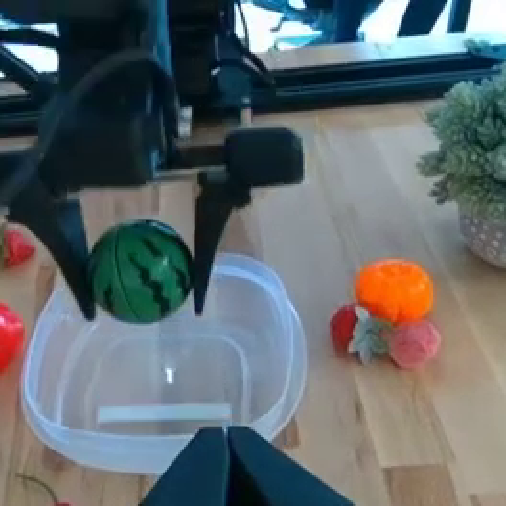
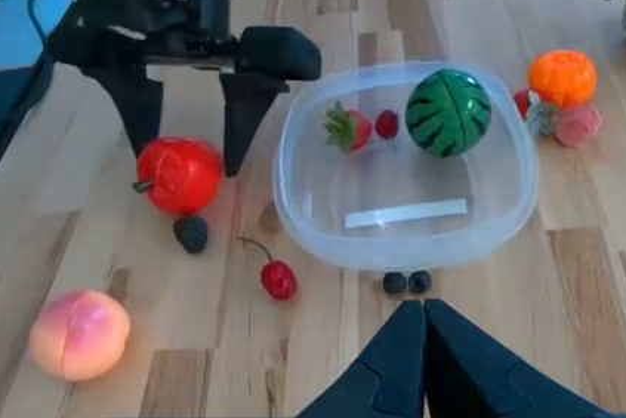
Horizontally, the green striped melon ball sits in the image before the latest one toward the left.
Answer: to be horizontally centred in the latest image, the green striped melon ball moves left.
